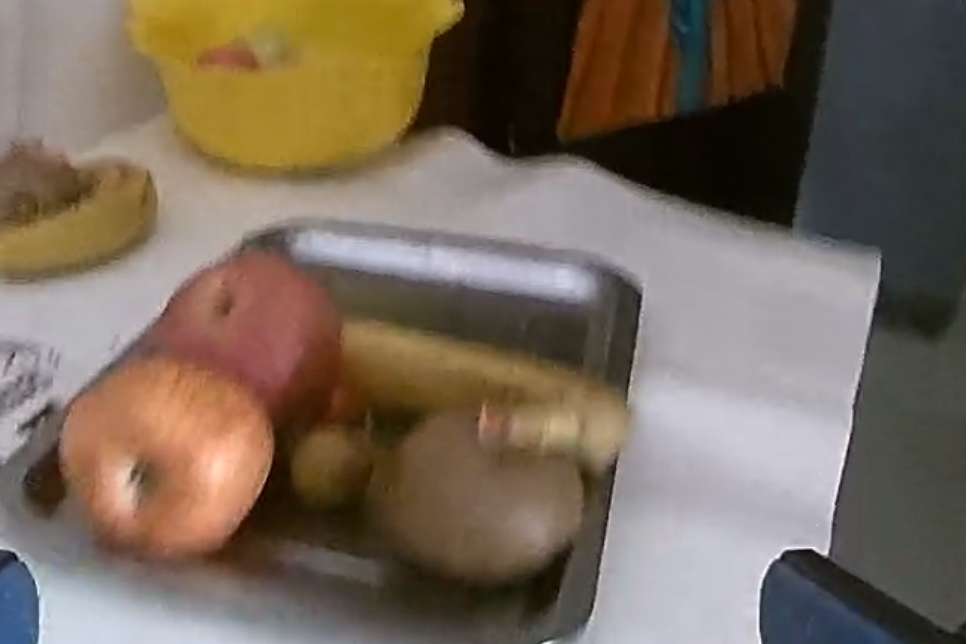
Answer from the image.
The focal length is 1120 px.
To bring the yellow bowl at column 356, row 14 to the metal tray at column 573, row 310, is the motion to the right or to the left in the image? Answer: right
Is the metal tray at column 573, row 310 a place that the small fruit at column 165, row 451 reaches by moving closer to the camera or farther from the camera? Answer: farther
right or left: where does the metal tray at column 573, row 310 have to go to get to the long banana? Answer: left
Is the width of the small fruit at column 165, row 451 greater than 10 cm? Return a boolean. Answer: false
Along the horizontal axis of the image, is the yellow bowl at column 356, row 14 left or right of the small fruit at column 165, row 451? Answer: right
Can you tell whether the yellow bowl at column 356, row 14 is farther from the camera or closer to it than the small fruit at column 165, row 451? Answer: farther
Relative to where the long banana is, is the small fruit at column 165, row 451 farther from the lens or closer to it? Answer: closer
